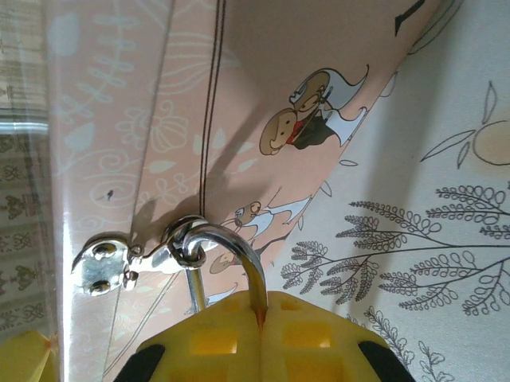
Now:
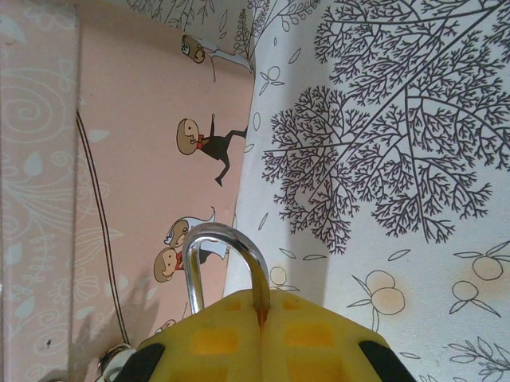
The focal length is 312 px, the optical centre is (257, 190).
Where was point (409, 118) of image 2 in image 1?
out of view
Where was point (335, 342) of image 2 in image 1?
on the gripper
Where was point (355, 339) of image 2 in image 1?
on the gripper
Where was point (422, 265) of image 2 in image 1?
out of view
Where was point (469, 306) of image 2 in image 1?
out of view
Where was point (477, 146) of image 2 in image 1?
out of view
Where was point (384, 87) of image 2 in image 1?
out of view
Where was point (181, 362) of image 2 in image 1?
on the gripper
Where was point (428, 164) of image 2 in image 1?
out of view
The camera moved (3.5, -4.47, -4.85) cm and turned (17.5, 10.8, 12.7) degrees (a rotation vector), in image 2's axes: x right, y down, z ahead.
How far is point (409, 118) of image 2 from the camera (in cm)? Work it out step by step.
Same point in image 1: out of view, so can't triangulate
Depth: about 9.5 cm
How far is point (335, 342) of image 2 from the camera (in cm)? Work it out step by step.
Same point in image 1: it moves with the camera, so can't triangulate
Depth: about 6.5 cm
